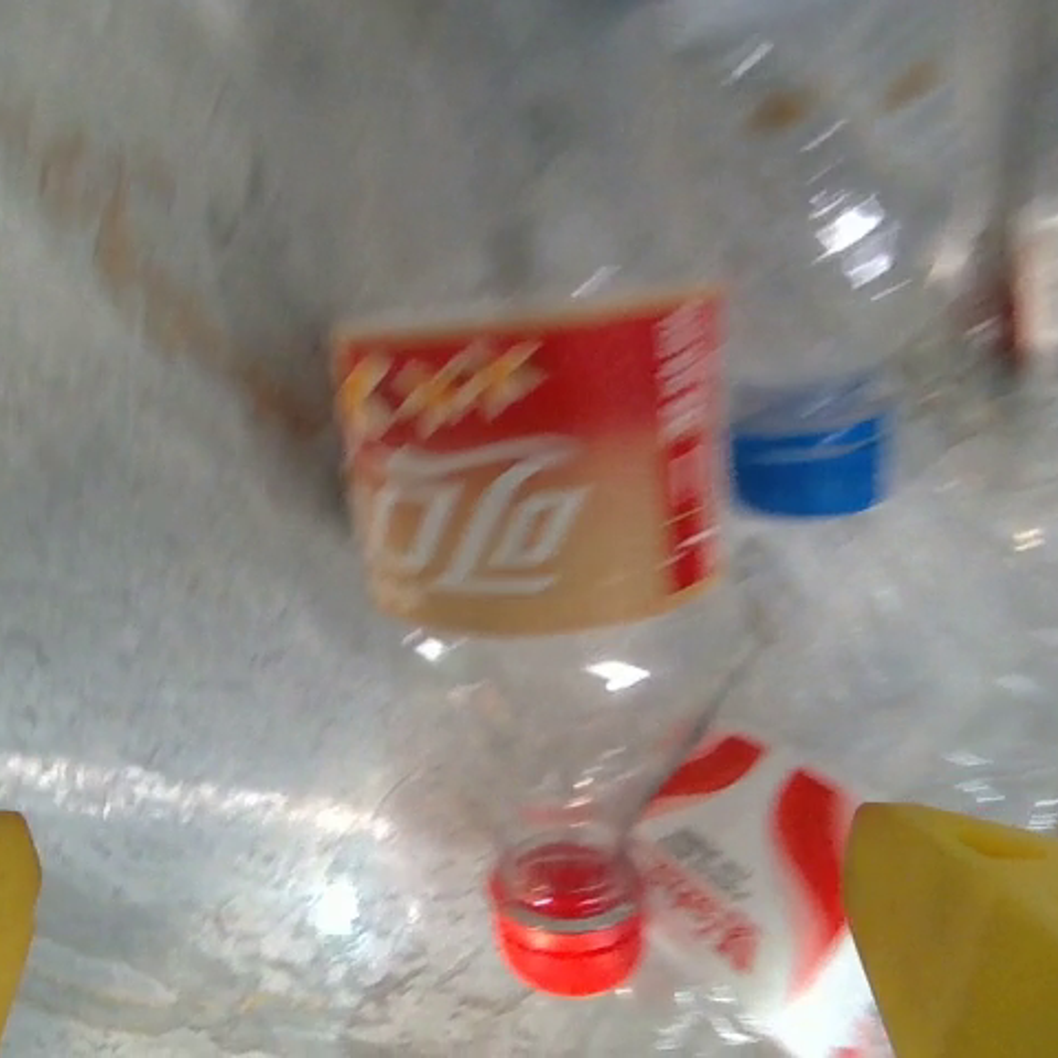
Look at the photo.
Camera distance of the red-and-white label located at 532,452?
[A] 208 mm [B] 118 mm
B
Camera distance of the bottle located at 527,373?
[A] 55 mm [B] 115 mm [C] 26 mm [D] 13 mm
B
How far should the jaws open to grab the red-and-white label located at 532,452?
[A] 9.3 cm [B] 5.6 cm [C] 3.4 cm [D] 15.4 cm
B
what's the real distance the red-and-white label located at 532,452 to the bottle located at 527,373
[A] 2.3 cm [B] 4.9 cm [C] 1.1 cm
C
